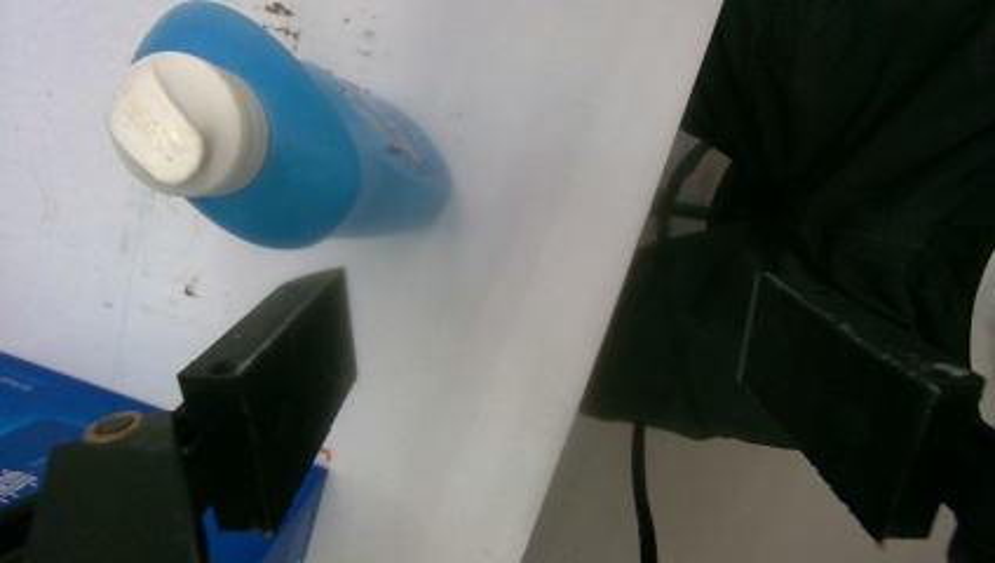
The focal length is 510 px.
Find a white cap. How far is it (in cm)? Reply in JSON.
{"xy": [188, 127], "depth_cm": 10.7}
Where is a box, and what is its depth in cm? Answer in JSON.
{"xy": [52, 404], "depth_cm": 30.5}
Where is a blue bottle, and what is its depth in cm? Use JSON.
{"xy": [247, 134], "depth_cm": 11.8}
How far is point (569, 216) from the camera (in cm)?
29.9
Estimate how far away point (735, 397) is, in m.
0.396
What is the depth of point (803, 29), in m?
0.366
